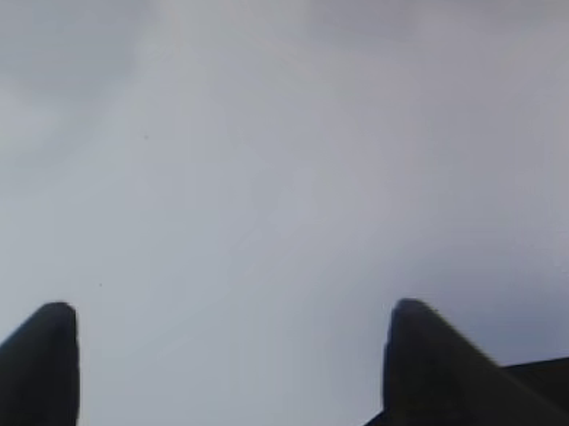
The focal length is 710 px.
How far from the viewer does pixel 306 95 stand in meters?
0.25

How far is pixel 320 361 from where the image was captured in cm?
28.3

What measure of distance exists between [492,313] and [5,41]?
8.17 inches

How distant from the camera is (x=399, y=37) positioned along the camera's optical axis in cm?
25.3

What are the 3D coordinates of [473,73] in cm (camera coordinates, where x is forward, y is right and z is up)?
(26.2, 6.8, 5.0)

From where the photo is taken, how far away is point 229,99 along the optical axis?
246 millimetres

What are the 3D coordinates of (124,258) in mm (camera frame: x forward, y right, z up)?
(255, -58, -16)

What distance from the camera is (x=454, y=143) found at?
0.882ft

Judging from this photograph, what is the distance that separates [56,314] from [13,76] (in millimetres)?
144

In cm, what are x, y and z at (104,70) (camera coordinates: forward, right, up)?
(23.5, -6.1, 4.8)

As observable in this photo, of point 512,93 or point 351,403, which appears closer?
point 512,93

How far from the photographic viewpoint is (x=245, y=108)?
0.25 metres

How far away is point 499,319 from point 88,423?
16.4 centimetres

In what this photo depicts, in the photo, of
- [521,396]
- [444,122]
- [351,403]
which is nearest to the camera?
[521,396]

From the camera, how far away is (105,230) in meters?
0.25

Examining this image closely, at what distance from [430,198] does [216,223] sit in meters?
0.08

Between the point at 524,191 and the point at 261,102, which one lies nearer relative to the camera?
the point at 261,102

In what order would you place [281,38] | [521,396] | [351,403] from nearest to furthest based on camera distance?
[521,396]
[281,38]
[351,403]

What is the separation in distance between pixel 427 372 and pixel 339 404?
19.6 centimetres

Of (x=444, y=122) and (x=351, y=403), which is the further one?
(x=351, y=403)

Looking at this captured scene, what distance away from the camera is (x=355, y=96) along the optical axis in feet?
0.84

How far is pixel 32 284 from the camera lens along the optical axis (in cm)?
25.1
